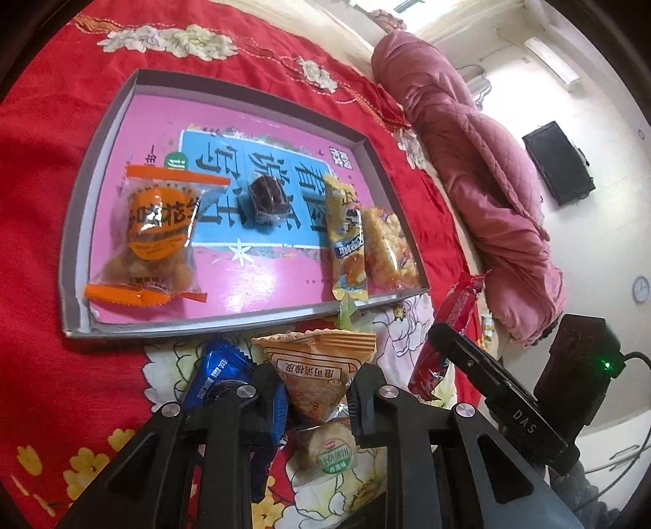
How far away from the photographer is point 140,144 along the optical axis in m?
0.135

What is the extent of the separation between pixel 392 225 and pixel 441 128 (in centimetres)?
61.5

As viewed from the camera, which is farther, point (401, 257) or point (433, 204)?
point (433, 204)

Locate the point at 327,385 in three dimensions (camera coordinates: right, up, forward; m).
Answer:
(0.002, -0.037, 0.081)

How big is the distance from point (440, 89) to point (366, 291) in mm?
763

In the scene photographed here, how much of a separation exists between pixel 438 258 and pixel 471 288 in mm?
242

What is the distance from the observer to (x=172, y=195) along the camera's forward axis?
0.362ft

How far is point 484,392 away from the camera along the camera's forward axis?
0.123 m

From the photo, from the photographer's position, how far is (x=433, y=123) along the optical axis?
61.5 centimetres

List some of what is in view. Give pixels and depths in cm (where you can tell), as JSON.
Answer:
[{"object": "dark wrapped sweet", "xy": [267, 199], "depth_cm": 16.6}, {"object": "shallow tray", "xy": [102, 134]}, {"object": "orange triangular snack packet", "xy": [321, 366], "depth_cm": 7.9}, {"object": "green-labelled packet", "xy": [329, 451], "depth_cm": 13.2}, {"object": "blue packet", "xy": [219, 378], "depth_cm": 11.1}, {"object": "yellow packet", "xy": [346, 236], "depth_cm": 20.4}]

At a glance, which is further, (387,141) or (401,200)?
(387,141)

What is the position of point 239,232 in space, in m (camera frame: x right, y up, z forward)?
(-0.057, 0.033, 0.170)

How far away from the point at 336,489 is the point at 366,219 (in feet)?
0.776

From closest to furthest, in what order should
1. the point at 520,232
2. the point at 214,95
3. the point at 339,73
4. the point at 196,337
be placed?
the point at 196,337 < the point at 214,95 < the point at 339,73 < the point at 520,232

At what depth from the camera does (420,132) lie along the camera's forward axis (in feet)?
2.216

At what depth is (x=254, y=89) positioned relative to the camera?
0.638 ft

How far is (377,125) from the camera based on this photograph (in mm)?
396

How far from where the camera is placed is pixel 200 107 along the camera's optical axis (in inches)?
7.09
